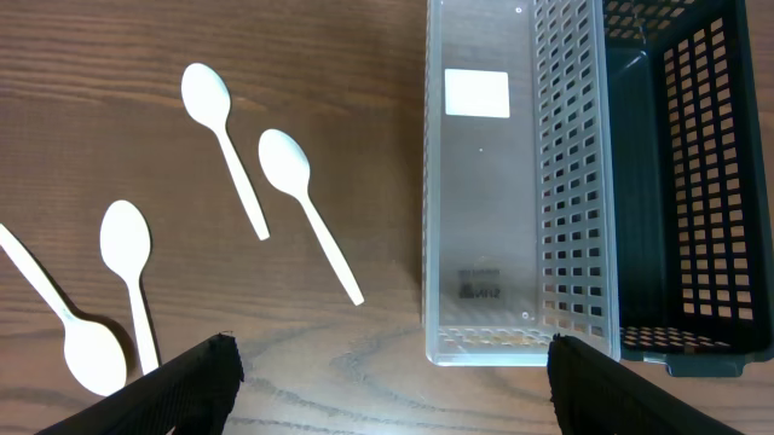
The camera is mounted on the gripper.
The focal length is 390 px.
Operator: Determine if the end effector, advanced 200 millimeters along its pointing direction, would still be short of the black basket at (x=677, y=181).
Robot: Yes.
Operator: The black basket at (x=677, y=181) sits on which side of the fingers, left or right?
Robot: right
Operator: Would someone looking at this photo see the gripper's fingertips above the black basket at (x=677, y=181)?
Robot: No.
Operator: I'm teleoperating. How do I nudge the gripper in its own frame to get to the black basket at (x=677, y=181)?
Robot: Right by 259 millimeters; down by 53 millimeters; forward by 259 millimeters.
